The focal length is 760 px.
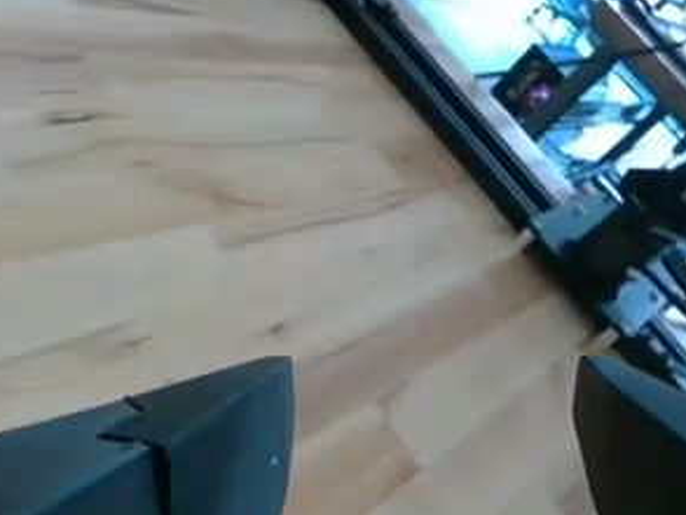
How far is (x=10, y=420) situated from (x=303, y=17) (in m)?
0.493

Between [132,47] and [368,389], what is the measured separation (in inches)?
10.48

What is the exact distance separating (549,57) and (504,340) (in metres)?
2.476

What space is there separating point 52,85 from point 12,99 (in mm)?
30

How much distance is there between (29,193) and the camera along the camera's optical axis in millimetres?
362

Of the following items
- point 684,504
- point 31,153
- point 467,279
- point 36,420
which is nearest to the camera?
point 684,504

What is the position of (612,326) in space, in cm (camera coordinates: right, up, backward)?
(22.4, -5.8, -62.5)

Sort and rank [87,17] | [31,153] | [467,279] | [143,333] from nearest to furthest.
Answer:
[143,333]
[31,153]
[87,17]
[467,279]

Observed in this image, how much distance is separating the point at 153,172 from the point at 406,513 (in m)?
0.228

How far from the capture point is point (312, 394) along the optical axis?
0.387 m

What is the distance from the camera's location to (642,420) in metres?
0.082

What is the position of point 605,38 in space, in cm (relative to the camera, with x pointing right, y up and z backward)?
(67.2, 56.1, -191.9)

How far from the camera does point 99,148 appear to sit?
411 mm

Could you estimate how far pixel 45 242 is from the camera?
1.144 feet

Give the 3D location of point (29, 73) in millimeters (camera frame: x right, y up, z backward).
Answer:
(-171, 100, -417)

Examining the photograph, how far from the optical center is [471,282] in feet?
1.842

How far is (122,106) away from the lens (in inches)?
17.52

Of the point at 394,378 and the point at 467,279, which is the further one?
the point at 467,279

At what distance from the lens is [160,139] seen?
44.7 centimetres

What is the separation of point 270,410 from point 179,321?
28.1 centimetres

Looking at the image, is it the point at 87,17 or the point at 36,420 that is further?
the point at 87,17

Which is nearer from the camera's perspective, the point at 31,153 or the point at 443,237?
the point at 31,153

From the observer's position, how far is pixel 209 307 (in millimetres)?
384
